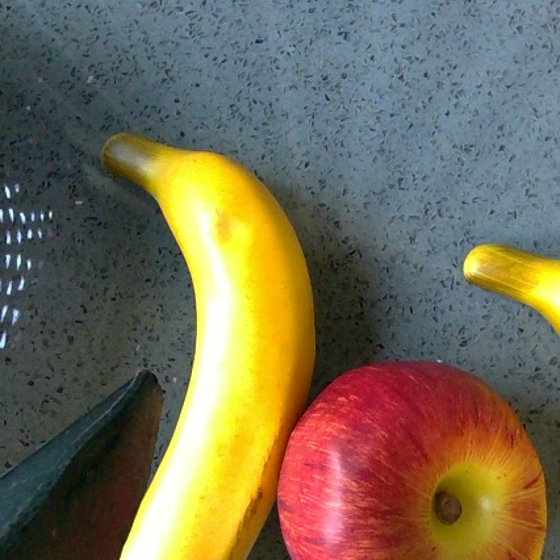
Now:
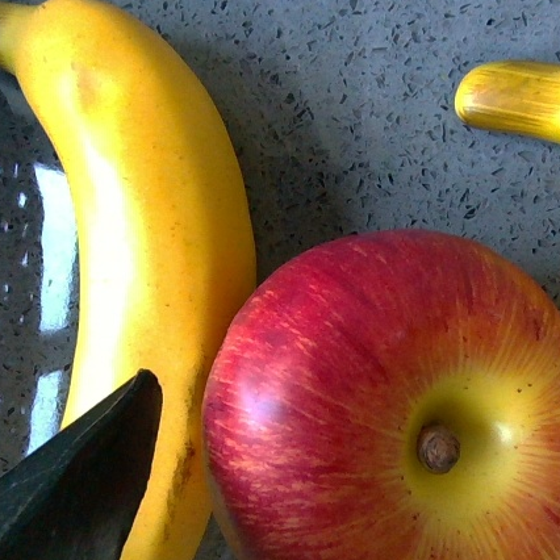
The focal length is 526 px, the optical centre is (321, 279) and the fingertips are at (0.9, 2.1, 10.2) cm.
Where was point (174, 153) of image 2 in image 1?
[280, 283]
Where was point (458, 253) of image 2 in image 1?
[470, 387]
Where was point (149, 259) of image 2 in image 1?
[254, 355]
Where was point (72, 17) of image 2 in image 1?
[218, 174]
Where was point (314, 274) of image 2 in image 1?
[386, 390]
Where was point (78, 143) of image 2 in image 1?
[209, 264]
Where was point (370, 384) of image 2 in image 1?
[418, 464]
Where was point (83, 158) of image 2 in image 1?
[212, 274]
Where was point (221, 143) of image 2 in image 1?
[306, 276]
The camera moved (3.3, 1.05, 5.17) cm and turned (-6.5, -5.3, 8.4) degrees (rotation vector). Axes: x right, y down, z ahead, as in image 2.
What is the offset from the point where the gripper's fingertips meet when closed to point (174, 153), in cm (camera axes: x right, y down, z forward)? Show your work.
Match in image 1: (280, 283)
Lens distortion: small
Without the rotation = (280, 283) rotated by (6.5, 5.3, -8.4) degrees = (325, 226)
Parallax in x = 325 - 174 = 151 px
Pixels from centre = 325 - 321 = 4 px
Depth = (focal length * move right - pixels from centre * move ahead) / parallax = (526 * 3.3 - 4 * 5.17) / 151 = (1735.8 - 20.68) / 151 = 1715.12 / 151 = 11.4 cm
Right of the camera = (x - centre x) * depth / focal length = (174 - 321) * 11.4 / 526 = -3.2 cm
Down from the camera = (y - centre y) * depth / focal length = (153 - 279) * 11.4 / 526 = -2.7 cm
From the fingertips = (right, down, depth) - fingertips = (-3.2, -2.7, 11.4) - (0.9, 2.1, 10.2) = (-4.1, -4.8, 1.2) cm
Between the fingers? no
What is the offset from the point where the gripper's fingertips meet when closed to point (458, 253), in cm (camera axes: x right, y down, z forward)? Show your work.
Match in image 1: (470, 387)
Lens distortion: small
Without the rotation = (470, 387) rotated by (6.5, 5.3, -8.4) degrees = (532, 302)
Parallax in x = 532 - 458 = 74 px
Pixels from centre = 532 - 321 = 211 px
Depth = (focal length * move right - pixels from centre * move ahead) / parallax = (526 * 3.3 - 211 * 5.17) / 74 = (1735.8 - 1090.87) / 74 = 644.93 / 74 = 8.7 cm
Right of the camera = (x - centre x) * depth / focal length = (458 - 321) * 8.7 / 526 = 2.3 cm
Down from the camera = (y - centre y) * depth / focal length = (253 - 279) * 8.7 / 526 = -0.4 cm
From the fingertips = (right, down, depth) - fingertips = (2.3, -0.4, 8.7) - (0.9, 2.1, 10.2) = (1.4, -2.5, -1.5) cm
Between the fingers? no
